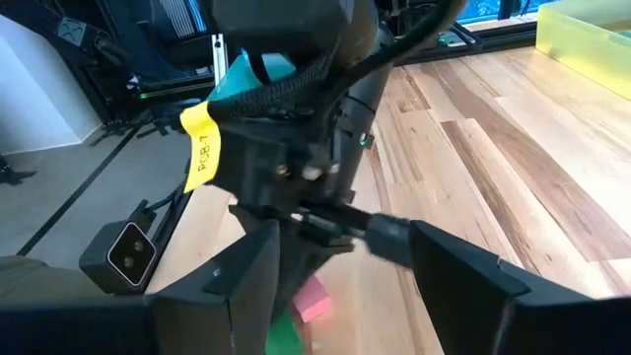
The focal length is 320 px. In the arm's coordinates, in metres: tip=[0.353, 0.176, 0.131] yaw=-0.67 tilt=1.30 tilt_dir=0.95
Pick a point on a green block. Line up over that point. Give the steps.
Green block: at (283, 341)
Going straight down, the gripper lands: below the picture
Offset right in the picture ≈ -0.059 m
Offset up in the picture ≈ 0.028 m
Picture right, in the arm's axes = (cos(yaw), sin(yaw)) = (cos(-0.67), sin(-0.67)) = (0.784, -0.621)
Picture up, in the arm's axes = (-sin(yaw), cos(yaw)) = (0.621, 0.784)
Move = offset right * picture right + offset up * picture up = -0.059 * (0.784, -0.621) + 0.028 * (0.621, 0.784) = (-0.029, 0.059) m
Target = tip + move = (0.353, 0.176) + (-0.029, 0.059) = (0.324, 0.235) m
Distance to move = sqrt((-0.029)^2 + 0.059^2) = 0.066 m
Already lined up (within 0.02 m)? 0.066 >= 0.02, so no
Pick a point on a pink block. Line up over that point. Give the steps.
Pink block: at (312, 300)
Going straight down, the gripper lands: below the picture
Offset right in the picture ≈ -0.041 m
Offset up in the picture ≈ 0.058 m
Picture right, in the arm's axes = (cos(yaw), sin(yaw)) = (cos(-0.67), sin(-0.67)) = (0.784, -0.621)
Picture up, in the arm's axes = (-sin(yaw), cos(yaw)) = (0.621, 0.784)
Move = offset right * picture right + offset up * picture up = -0.041 * (0.784, -0.621) + 0.058 * (0.621, 0.784) = (0.004, 0.071) m
Target = tip + move = (0.353, 0.176) + (0.004, 0.071) = (0.357, 0.247) m
Distance to move = sqrt(0.004^2 + 0.071^2) = 0.071 m
Already lined up (within 0.02 m)? 0.071 >= 0.02, so no
